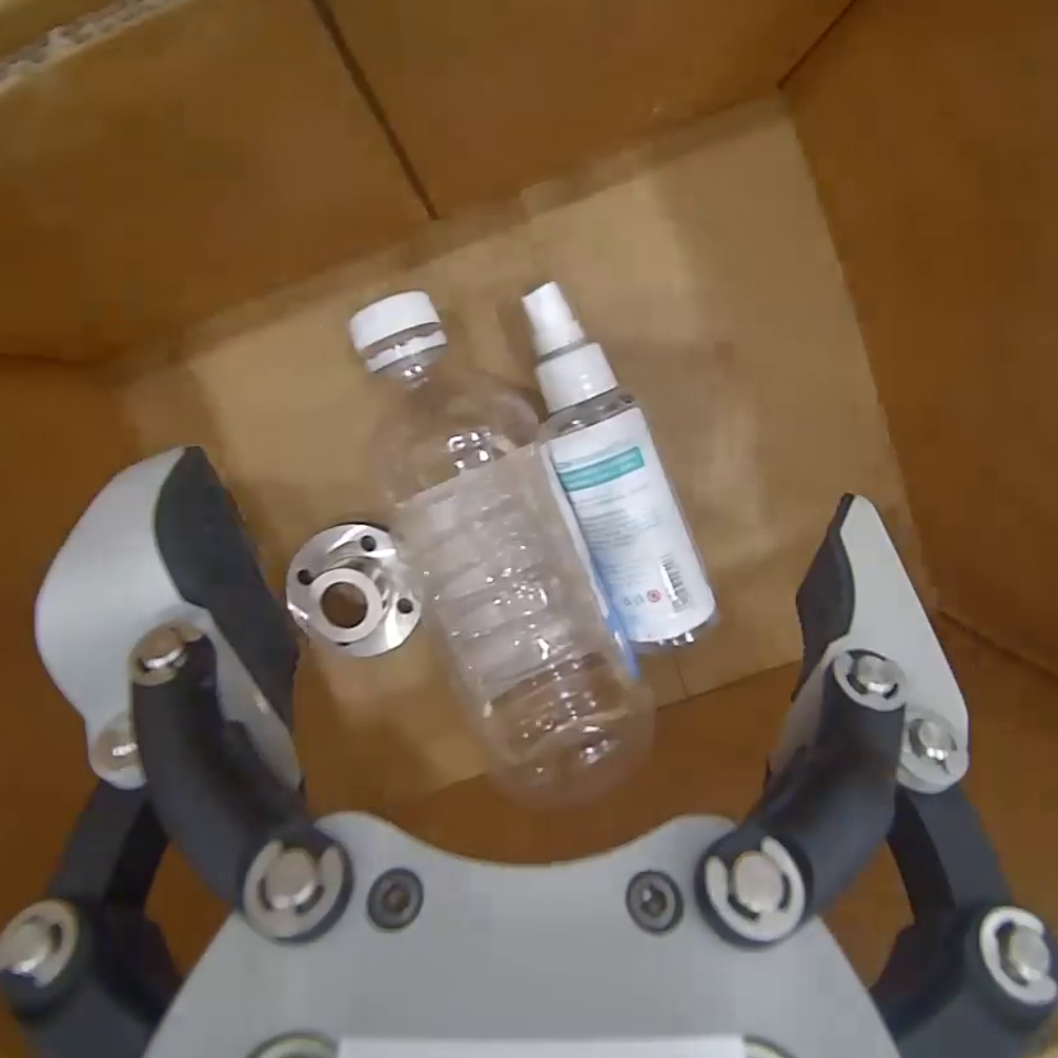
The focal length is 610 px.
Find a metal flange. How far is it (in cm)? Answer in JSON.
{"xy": [354, 600], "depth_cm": 23.5}
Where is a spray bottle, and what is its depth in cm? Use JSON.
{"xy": [615, 481], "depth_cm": 19.5}
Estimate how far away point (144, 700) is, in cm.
7.6
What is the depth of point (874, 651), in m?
0.08
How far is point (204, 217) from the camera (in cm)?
15.7
